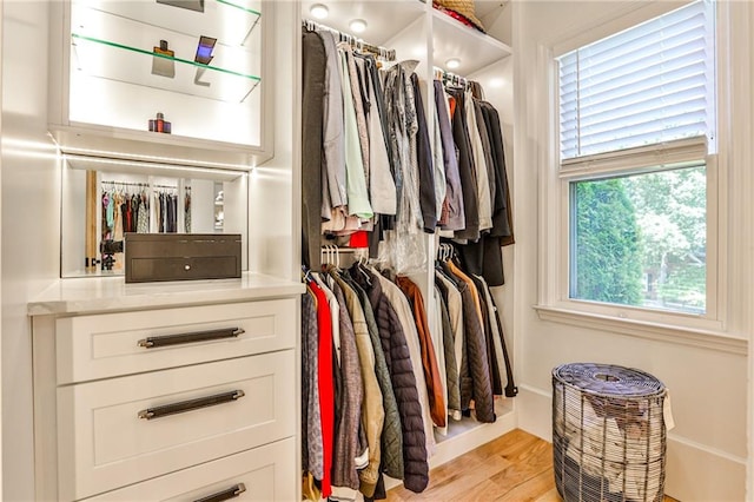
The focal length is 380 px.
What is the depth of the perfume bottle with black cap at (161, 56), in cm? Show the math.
Opposite edges: (165, 40), (162, 76)
Physical size ~ 13.0 cm
Size in pixels = sqrt((165 - 162)**2 + (76 - 40)**2) = 36 px
Distance = focal length * physical size / size in pixels = 380 * 13.0 / 36 = 137.2 cm
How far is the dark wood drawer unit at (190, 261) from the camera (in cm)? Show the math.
Opposite edges: (124, 258), (242, 258)
Physical size ~ 37.3 cm
Size in pixels = 242 - 124 = 118 px
Distance = focal length * physical size / size in pixels = 380 * 37.3 / 118 = 120.1 cm
